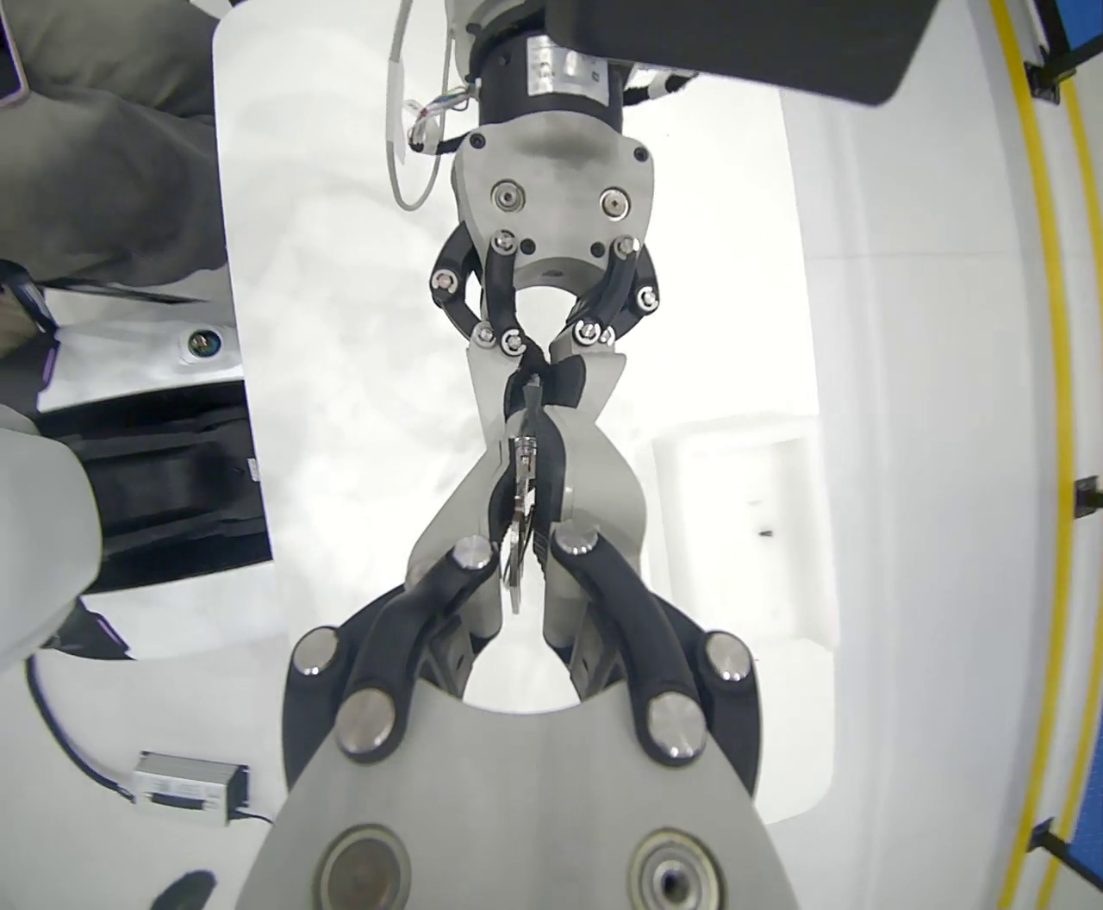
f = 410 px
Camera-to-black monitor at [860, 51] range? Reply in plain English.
About 6.1 centimetres from the camera.
